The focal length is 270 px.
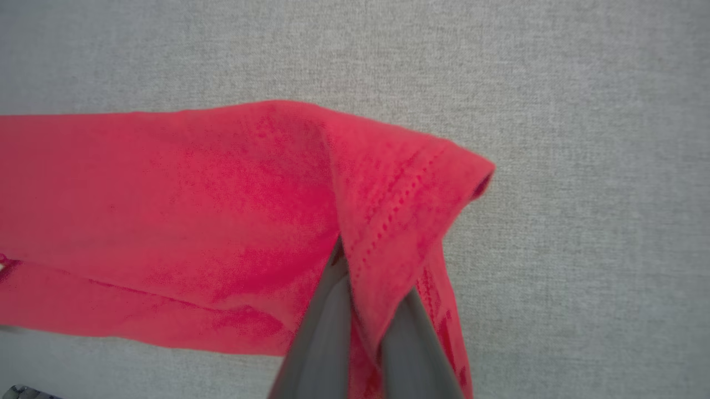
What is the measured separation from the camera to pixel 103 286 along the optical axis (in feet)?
0.524

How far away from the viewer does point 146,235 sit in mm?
149

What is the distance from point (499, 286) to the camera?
12.8 centimetres

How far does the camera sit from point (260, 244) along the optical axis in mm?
141

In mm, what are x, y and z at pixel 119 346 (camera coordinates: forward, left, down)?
(162, 144, 91)

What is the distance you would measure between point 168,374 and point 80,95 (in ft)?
0.594

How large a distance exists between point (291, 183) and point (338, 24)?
88 mm

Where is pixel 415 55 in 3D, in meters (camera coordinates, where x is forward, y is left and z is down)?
(0.136, -0.031, -0.072)

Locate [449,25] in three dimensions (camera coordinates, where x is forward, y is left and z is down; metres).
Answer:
(0.135, -0.048, -0.088)

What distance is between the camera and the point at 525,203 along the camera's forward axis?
0.126 m

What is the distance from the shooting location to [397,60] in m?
0.137

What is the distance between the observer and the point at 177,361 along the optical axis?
155 mm

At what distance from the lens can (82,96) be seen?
0.536 feet

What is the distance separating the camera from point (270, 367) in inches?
5.74

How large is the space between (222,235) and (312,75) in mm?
97

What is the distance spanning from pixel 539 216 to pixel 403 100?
8.5 centimetres

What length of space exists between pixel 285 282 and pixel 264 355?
45 millimetres

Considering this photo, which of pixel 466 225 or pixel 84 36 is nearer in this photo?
pixel 466 225

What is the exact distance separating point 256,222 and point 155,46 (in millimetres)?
125
